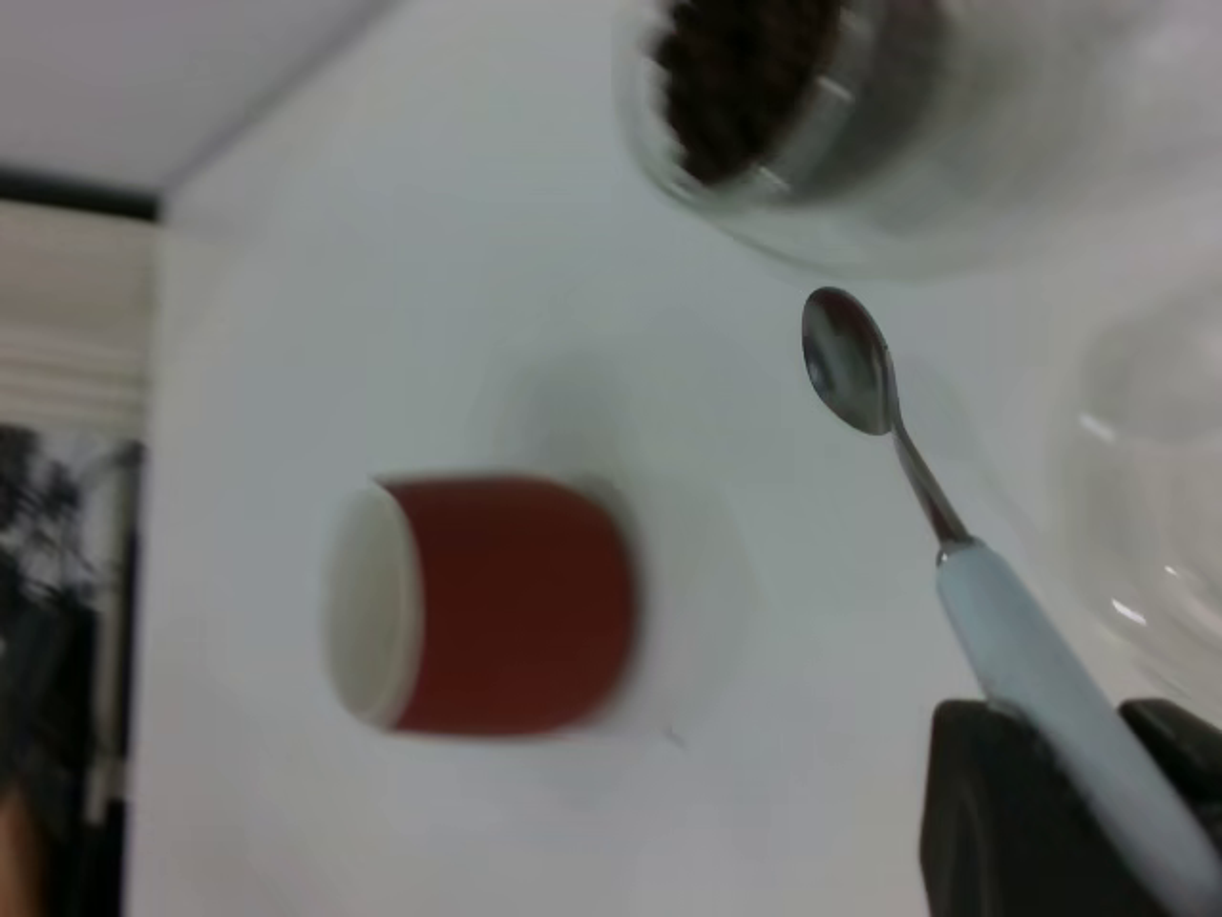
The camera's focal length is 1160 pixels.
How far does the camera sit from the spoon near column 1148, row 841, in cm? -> 11.3 centimetres
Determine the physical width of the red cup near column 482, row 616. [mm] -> 108 millimetres
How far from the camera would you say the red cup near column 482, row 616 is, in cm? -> 36.8 centimetres
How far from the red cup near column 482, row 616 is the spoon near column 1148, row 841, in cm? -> 27.1 centimetres
